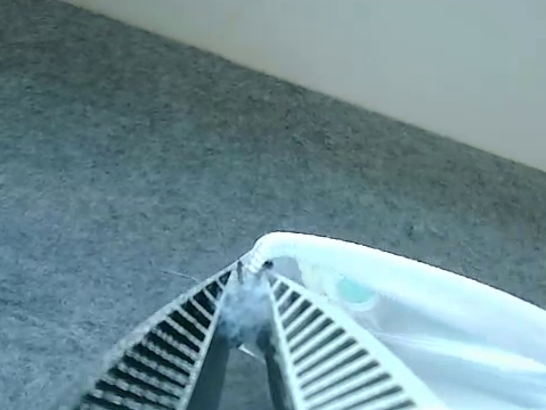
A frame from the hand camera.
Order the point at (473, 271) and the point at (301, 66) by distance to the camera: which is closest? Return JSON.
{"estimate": "point at (473, 271)"}

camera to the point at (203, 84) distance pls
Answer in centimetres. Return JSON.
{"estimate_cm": 44.1}

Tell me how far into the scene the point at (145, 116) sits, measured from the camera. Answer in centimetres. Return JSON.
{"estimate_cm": 40.0}

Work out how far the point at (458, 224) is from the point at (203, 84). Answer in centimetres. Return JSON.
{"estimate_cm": 24.1}

